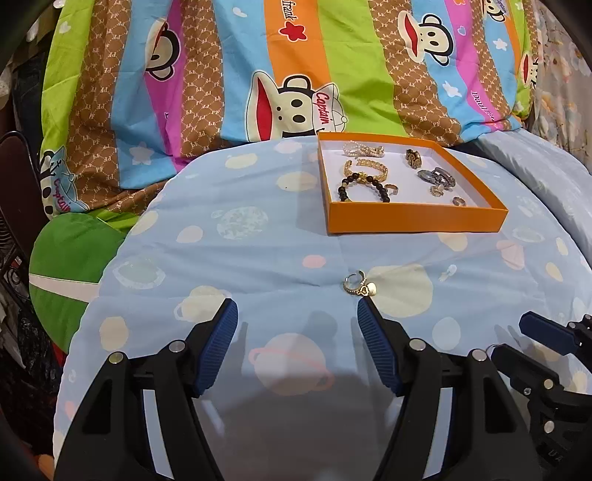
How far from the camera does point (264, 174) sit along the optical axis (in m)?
0.291

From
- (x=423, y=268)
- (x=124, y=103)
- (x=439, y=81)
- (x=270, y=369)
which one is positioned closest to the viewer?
(x=270, y=369)

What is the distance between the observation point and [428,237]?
18.7 cm

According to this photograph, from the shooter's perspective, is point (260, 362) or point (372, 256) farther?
point (372, 256)

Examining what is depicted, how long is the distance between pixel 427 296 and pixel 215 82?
56.3 cm

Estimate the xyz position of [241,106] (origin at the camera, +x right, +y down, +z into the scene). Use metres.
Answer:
(-0.117, -0.288, 0.418)

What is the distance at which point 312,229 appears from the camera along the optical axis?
207 millimetres

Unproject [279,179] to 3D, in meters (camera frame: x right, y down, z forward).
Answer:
(-0.020, -0.077, 0.278)

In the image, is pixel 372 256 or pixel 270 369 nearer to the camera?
pixel 270 369

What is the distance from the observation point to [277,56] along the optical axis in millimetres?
371

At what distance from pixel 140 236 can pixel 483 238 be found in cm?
37.9

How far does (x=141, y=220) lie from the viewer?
0.241 m

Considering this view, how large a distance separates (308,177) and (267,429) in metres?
0.261

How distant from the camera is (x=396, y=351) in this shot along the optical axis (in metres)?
0.071

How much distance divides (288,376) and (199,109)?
0.541 metres

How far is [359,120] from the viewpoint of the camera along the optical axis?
17.49 inches

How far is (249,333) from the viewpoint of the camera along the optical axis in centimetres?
13.8

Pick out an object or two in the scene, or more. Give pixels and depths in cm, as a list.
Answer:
- striped cartoon-print quilt (296, 74): 39.6 cm
- heart charm (370, 288): 15.4 cm
- orange box (407, 220): 18.4 cm
